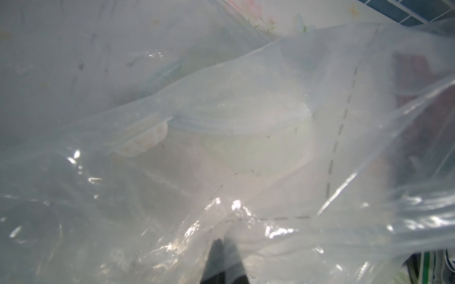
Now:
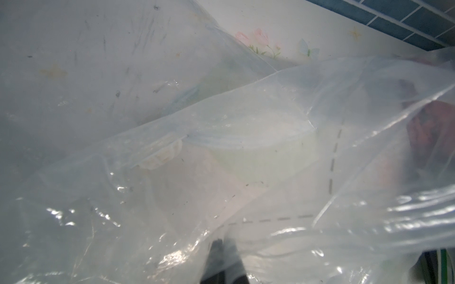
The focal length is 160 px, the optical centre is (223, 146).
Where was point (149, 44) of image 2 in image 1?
[121, 6]
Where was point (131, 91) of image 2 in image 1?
[99, 63]
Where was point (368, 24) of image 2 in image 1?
[366, 3]
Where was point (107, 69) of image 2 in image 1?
[66, 34]
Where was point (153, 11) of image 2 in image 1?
out of view
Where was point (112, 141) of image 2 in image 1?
[76, 123]
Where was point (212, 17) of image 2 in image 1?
out of view
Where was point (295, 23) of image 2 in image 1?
out of view
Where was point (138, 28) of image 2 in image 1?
out of view
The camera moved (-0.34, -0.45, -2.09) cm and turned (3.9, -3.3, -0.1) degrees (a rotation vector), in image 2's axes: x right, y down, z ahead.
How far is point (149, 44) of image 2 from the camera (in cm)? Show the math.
Same point in image 1: (121, 6)
Lens distortion: small, but non-square pixels can throw off triangulation
Estimated depth ≈ 20.5 cm
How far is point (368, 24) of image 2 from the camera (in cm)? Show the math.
Same point in image 1: (366, 3)
Lens distortion: small, but non-square pixels can throw off triangulation
Estimated depth ≈ 36.5 cm
